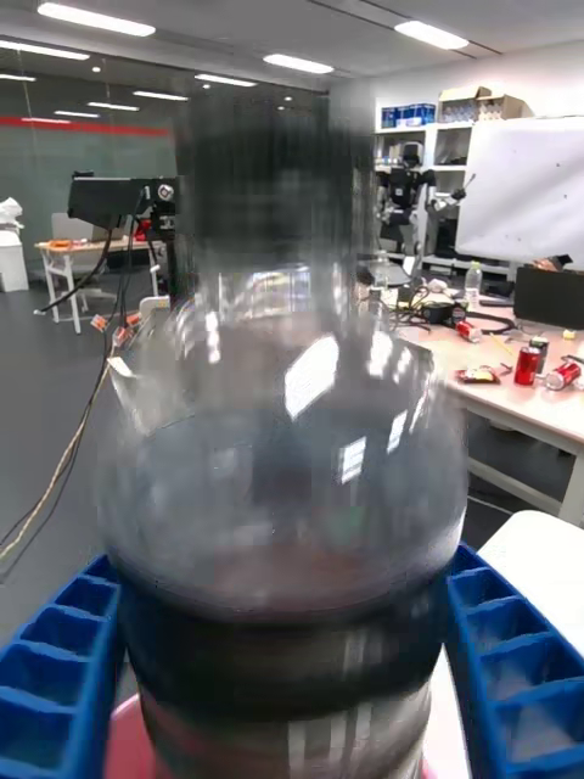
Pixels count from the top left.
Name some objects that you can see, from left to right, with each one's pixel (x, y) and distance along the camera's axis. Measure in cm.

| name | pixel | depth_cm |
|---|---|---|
| white shelf | [404, 130] | 661.9 |
| white shelf | [443, 168] | 628.4 |
| white shelf | [454, 125] | 602.7 |
| white shelf | [455, 263] | 639.3 |
| red soda can | [472, 334] | 172.0 |
| clear water bottle | [473, 278] | 209.1 |
| cardboard box | [500, 105] | 562.3 |
| whiteboard | [523, 202] | 529.5 |
| red soda can | [528, 359] | 130.9 |
| red soda can | [562, 376] | 130.8 |

